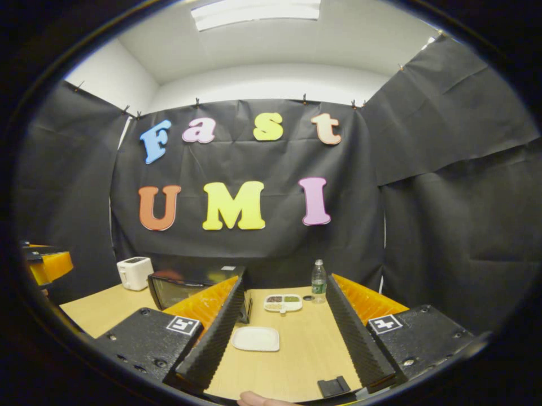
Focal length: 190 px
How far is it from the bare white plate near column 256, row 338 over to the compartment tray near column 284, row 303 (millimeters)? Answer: approx. 261 mm
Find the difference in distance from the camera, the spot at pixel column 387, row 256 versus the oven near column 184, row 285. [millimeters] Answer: approx. 359 mm
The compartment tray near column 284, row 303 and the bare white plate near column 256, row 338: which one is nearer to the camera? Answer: the bare white plate
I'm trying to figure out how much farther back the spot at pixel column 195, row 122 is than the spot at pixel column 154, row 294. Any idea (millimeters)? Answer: approx. 598 mm
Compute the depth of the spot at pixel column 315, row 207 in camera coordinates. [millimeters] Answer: approx. 951 mm
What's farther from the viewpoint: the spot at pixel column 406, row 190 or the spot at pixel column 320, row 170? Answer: the spot at pixel column 320, row 170
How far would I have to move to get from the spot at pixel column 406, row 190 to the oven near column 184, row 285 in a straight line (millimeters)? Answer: approx. 1072 mm
